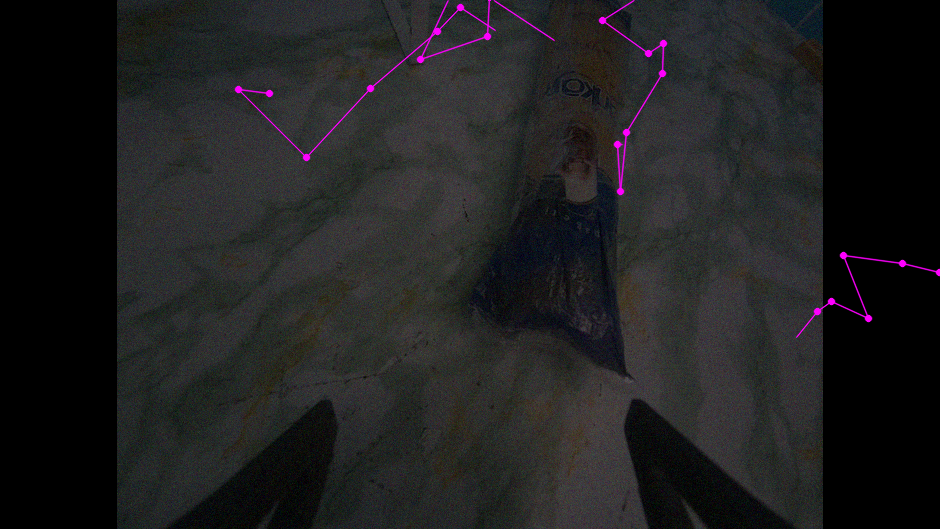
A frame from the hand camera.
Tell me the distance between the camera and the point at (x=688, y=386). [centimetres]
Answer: about 16.9 cm
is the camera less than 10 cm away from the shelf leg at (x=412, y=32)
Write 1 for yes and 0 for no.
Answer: 0
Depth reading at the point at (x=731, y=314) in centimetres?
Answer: about 19.1 cm
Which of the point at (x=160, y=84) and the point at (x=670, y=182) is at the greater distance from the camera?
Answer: the point at (x=670, y=182)
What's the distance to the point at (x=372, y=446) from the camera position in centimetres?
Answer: about 13.2 cm
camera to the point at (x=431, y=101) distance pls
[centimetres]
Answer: about 19.9 cm
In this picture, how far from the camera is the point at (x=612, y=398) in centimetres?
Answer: about 15.9 cm
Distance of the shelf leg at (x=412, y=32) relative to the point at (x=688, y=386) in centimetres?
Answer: about 26.0 cm
